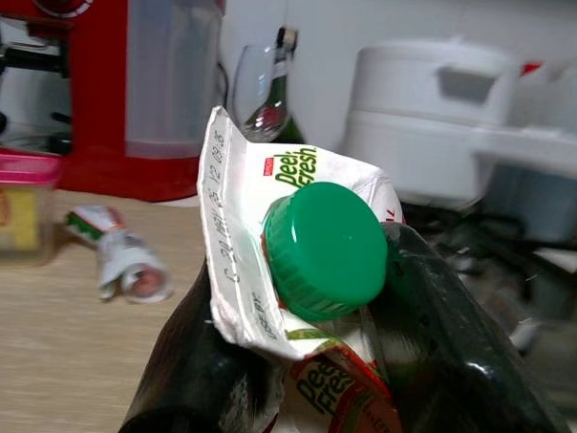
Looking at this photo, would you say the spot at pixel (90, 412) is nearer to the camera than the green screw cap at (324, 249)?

No.

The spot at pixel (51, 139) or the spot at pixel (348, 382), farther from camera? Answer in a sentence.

The spot at pixel (51, 139) is further.

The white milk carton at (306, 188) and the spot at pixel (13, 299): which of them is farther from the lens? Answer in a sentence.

The spot at pixel (13, 299) is the farther one.

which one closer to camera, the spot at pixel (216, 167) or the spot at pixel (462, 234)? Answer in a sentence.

The spot at pixel (216, 167) sits closer.

